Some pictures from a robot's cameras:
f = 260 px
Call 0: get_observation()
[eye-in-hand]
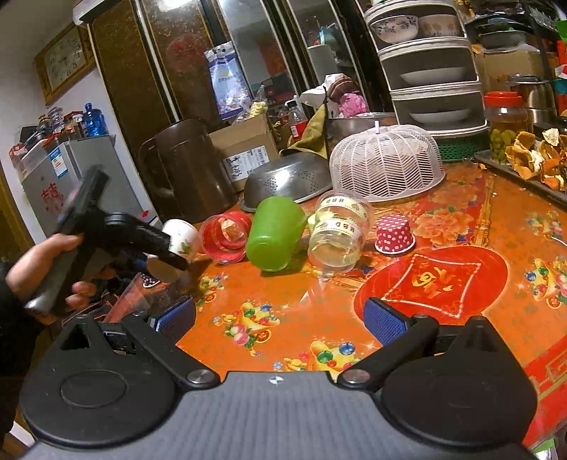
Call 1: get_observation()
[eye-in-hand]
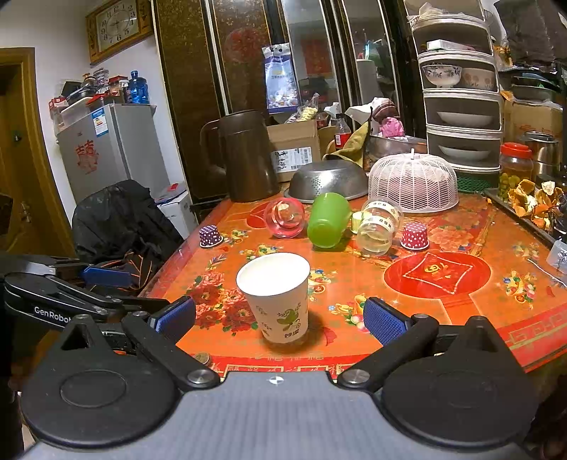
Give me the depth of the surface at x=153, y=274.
approx. 102.9 cm
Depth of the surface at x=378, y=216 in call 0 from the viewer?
approx. 37.9 cm
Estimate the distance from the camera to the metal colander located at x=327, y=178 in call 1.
approx. 65.8 cm
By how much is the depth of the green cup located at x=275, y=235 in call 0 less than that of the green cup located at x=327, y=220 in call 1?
10.1 cm
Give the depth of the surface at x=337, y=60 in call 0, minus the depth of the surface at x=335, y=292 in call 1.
69.5 cm
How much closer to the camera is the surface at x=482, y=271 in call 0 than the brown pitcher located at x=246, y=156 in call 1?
51.2 cm
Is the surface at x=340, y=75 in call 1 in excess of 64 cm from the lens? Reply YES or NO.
YES
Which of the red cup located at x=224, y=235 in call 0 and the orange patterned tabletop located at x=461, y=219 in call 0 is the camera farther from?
the red cup
